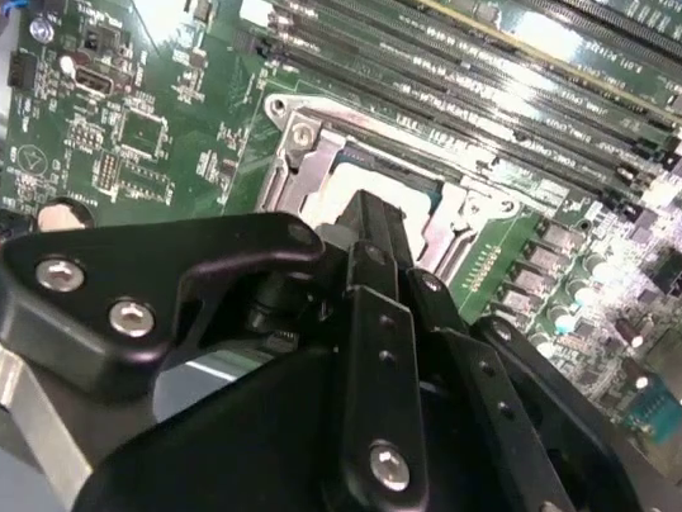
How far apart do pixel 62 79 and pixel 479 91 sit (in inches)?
6.07

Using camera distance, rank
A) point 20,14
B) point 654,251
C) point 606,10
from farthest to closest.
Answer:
1. point 654,251
2. point 20,14
3. point 606,10

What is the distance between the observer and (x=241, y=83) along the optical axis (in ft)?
0.60

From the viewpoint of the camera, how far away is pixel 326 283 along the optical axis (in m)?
0.11

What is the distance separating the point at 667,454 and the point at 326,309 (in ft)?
0.66

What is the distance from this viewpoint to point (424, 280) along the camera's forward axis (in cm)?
12.8

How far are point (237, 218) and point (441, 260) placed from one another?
11.7cm

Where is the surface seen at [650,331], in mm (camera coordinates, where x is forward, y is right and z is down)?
(217, 134, 33)

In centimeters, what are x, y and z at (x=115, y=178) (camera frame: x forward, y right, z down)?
(20.1, -9.1, -3.2)

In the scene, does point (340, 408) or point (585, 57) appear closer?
point (340, 408)

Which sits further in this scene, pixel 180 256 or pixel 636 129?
pixel 636 129

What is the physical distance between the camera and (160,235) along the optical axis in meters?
0.09

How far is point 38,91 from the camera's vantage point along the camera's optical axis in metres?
0.19

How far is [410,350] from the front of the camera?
88 millimetres

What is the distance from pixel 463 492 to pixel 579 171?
0.15 meters

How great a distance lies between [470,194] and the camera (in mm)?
191

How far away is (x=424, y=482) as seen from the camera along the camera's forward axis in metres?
0.06

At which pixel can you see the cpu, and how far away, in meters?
(364, 180), 0.186 meters
